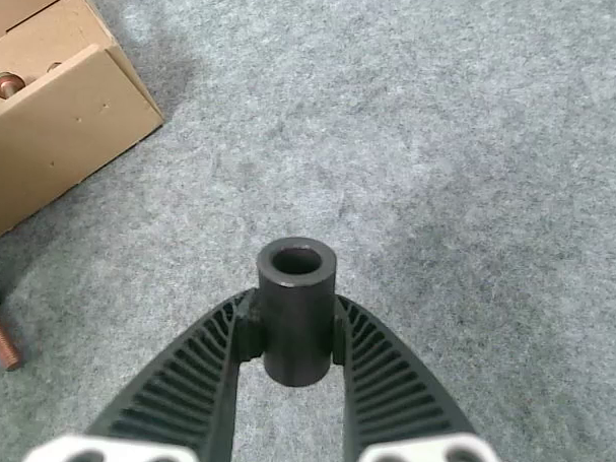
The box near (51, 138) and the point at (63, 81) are 3.7 cm apart.
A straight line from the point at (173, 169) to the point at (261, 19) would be 12.8 cm long.
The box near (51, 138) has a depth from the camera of 26.4 cm.
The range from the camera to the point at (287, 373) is 12.5 cm.
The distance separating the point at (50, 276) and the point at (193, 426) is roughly 23.1 cm.
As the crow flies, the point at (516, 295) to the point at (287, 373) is 13.6 cm.
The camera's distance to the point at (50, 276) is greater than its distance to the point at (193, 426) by 19.1 cm.
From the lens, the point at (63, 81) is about 24.3 cm away.
